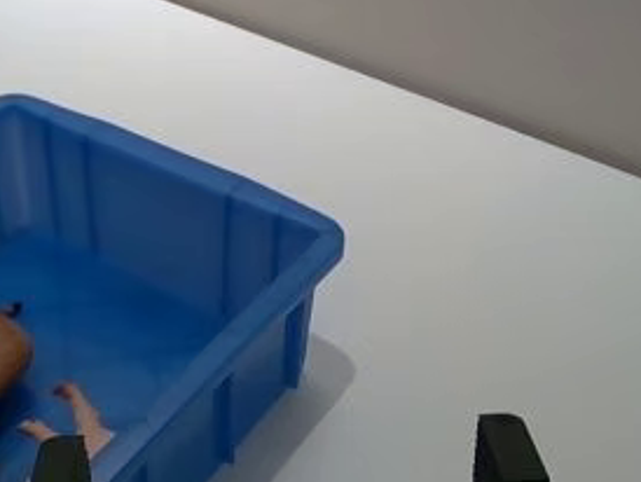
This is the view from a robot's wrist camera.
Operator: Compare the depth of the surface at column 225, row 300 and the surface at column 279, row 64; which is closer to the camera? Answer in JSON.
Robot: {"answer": "surface at column 225, row 300"}
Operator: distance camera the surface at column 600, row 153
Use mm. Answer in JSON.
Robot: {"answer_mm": 543}
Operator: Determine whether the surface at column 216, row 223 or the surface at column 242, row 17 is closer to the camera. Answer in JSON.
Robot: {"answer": "surface at column 216, row 223"}
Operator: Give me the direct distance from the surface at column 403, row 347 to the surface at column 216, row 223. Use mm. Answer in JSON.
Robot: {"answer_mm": 99}
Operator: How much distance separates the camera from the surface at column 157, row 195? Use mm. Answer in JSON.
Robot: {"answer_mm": 384}
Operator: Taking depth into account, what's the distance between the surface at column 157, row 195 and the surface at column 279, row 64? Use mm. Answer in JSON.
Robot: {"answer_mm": 238}
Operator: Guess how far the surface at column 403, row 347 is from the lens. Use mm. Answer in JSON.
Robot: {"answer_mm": 404}
